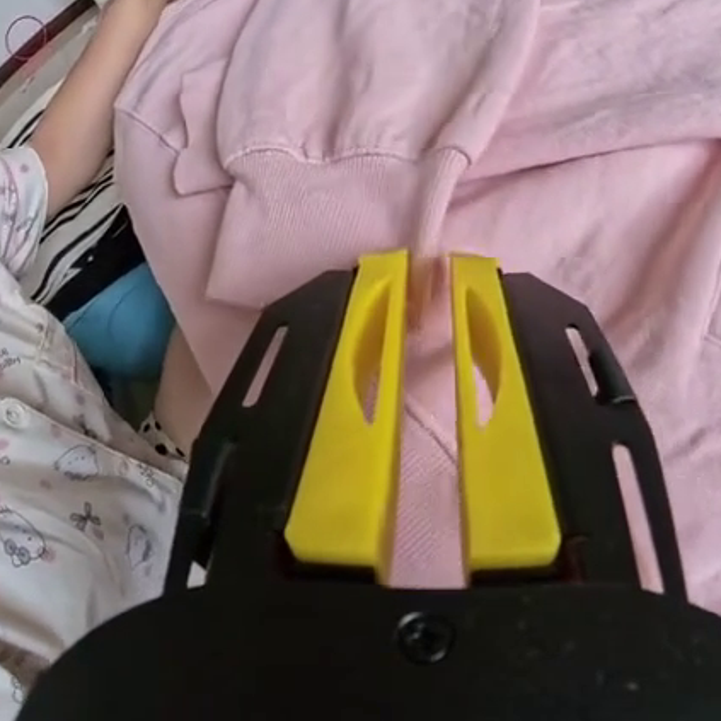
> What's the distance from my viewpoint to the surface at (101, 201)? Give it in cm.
74.6 centimeters.
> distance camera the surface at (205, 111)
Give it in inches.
14.1 inches.
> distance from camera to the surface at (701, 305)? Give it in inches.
7.2 inches.
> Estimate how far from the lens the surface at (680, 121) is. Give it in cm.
20.5 centimeters.
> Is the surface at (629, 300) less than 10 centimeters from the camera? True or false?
False.
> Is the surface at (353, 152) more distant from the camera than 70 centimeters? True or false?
False.
